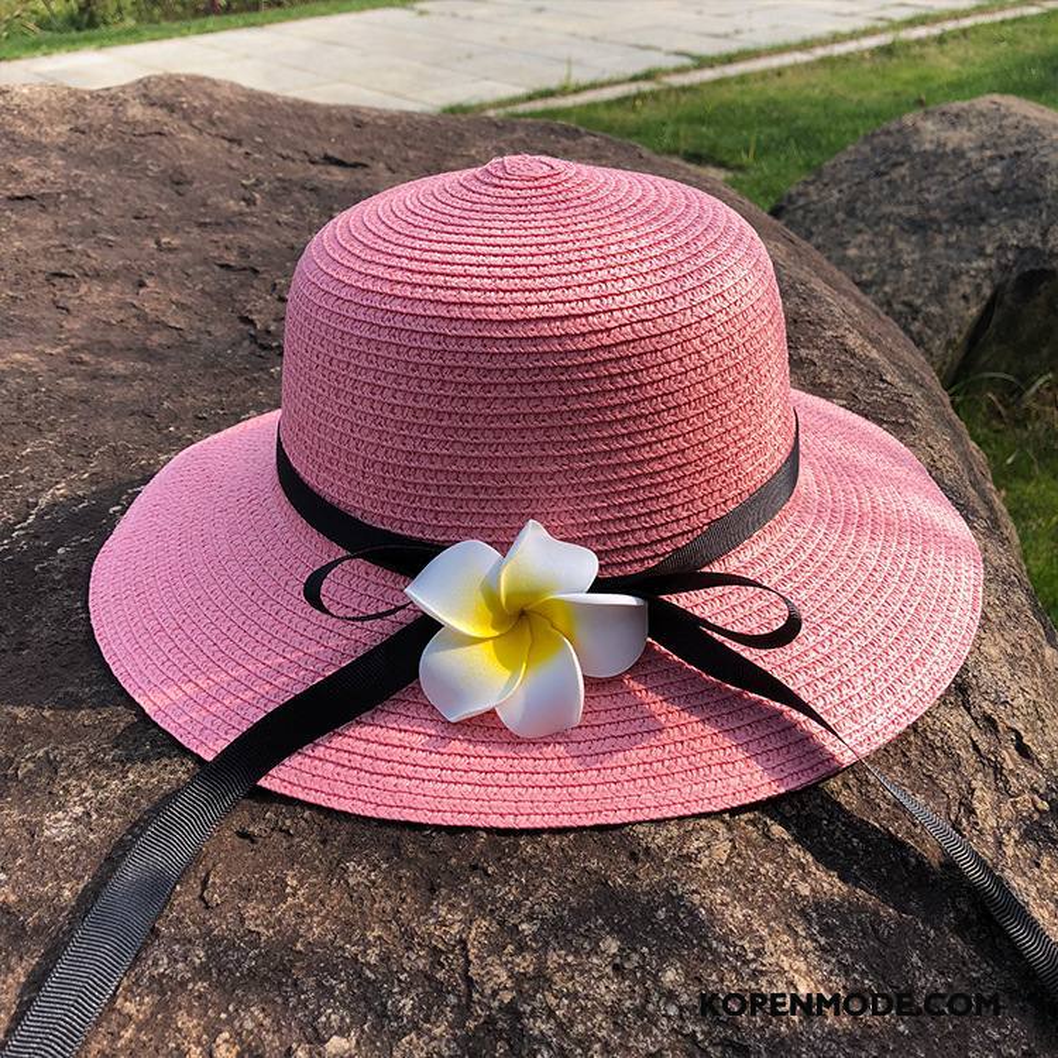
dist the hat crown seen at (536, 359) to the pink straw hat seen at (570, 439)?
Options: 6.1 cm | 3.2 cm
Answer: 3.2 cm
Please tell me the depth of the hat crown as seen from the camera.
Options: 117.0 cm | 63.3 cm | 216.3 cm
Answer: 63.3 cm
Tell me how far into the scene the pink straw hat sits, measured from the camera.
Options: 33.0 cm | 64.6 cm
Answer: 64.6 cm
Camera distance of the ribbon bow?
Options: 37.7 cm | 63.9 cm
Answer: 63.9 cm
